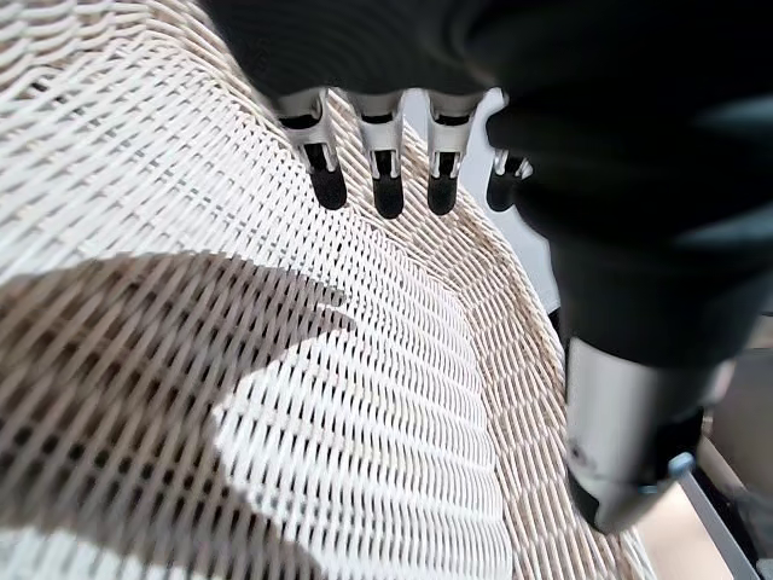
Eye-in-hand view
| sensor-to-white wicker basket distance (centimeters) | 13.1 |
